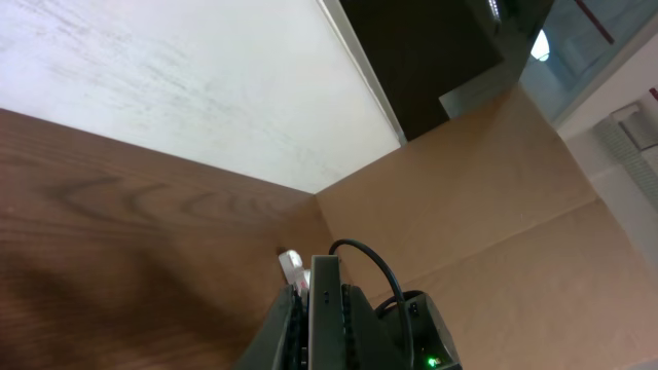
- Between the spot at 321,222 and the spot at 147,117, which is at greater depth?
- It would be the spot at 321,222.
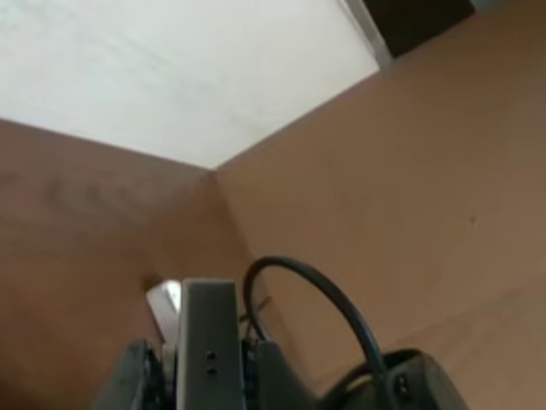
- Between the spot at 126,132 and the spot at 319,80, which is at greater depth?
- It would be the spot at 319,80.
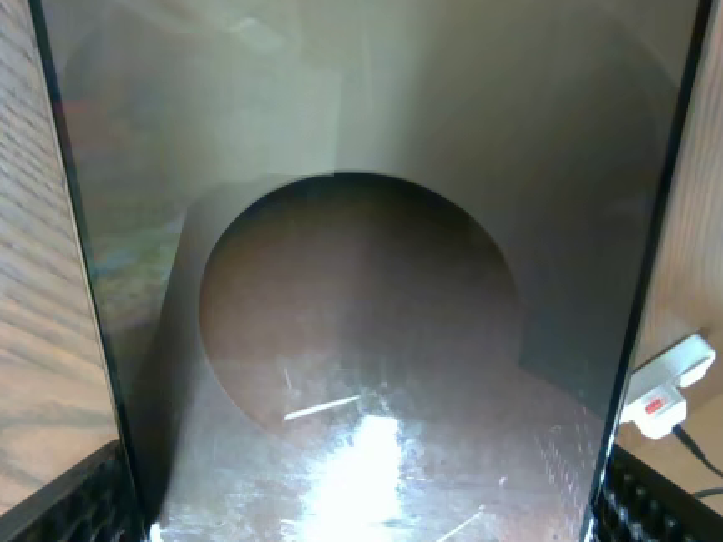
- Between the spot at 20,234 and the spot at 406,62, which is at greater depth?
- It would be the spot at 20,234.
